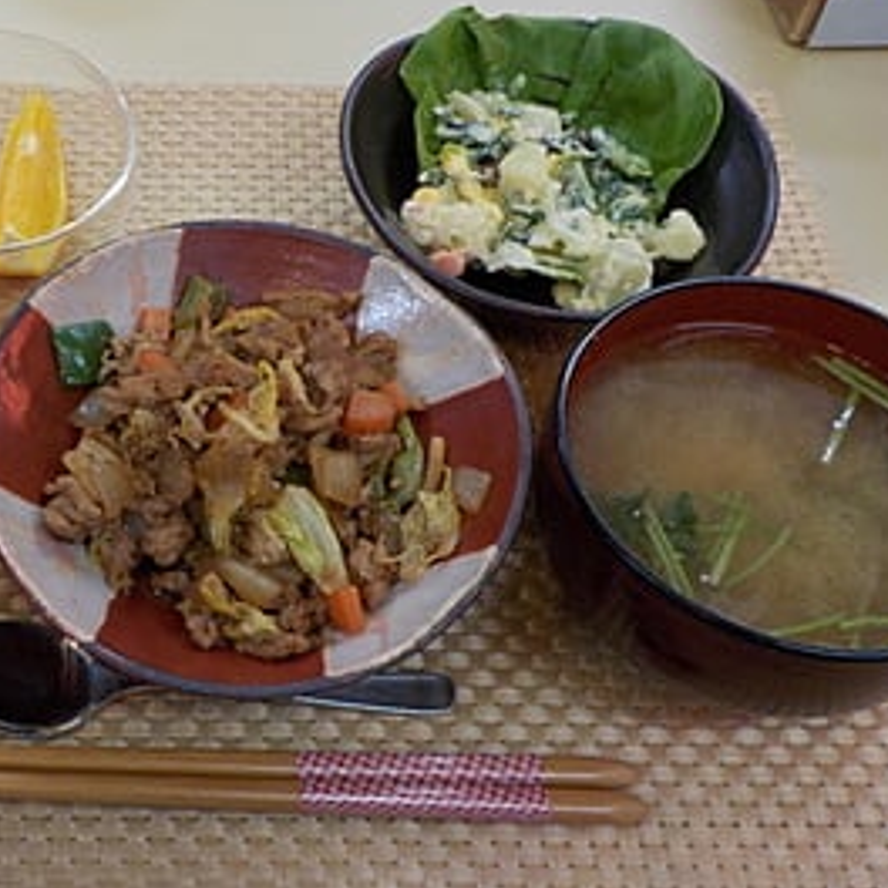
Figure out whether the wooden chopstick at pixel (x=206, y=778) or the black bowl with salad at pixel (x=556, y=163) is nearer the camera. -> wooden chopstick
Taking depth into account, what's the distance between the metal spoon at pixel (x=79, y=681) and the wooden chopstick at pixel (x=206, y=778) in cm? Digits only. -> 4.0
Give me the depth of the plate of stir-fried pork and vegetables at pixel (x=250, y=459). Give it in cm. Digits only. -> 56.9
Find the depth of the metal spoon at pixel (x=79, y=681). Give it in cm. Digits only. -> 56.2
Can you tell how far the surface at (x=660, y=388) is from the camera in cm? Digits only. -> 59.0
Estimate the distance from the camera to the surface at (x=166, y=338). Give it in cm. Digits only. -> 60.3
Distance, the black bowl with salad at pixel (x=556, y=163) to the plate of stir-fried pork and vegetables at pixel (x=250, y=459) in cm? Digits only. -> 16.4
